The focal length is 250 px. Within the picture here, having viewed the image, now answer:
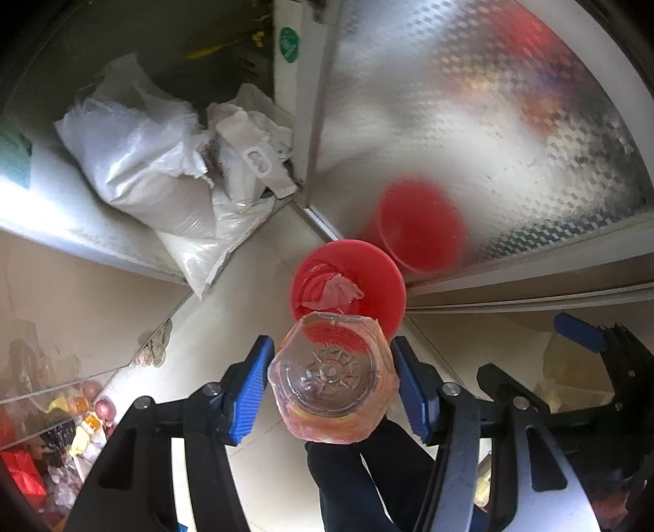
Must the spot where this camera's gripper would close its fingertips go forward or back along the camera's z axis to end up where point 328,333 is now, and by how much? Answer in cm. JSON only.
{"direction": "back", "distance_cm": 2.1}

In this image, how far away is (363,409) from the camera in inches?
3.82

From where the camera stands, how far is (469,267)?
29.2cm

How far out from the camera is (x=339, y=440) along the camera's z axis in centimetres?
9.5

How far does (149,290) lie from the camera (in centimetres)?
40.1

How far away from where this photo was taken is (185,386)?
2.001ft

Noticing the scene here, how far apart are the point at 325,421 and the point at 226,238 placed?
52.4 cm

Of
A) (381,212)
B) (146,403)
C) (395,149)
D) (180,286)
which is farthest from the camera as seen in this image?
(180,286)

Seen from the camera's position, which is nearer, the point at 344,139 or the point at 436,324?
the point at 344,139

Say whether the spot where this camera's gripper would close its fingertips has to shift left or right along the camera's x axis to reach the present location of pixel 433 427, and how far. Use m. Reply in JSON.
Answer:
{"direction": "right", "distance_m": 0.032}

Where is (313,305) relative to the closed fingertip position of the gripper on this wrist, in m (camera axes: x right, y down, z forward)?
(-0.043, 0.047, 0.514)

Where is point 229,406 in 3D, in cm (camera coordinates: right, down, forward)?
(-3.3, 4.3, 6.8)

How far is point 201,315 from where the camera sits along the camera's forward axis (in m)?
0.652

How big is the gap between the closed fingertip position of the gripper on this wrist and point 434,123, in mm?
207

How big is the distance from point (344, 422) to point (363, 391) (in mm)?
17

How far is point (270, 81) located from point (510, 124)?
362 mm

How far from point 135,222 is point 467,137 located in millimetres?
549

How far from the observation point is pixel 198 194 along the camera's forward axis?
412 millimetres

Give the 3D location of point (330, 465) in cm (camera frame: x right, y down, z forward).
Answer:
(0.0, 41.8, 42.9)

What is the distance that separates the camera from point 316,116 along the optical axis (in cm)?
30.2

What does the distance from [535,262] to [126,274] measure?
21.19 inches

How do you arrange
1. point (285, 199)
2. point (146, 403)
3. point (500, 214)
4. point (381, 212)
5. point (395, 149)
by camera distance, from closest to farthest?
point (146, 403)
point (500, 214)
point (395, 149)
point (381, 212)
point (285, 199)

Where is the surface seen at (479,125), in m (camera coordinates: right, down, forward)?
(0.121, -0.120, 0.149)

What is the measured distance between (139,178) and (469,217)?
1.405 feet

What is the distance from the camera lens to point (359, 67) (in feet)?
0.618

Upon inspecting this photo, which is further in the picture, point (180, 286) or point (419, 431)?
point (180, 286)

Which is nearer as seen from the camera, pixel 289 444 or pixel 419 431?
pixel 419 431
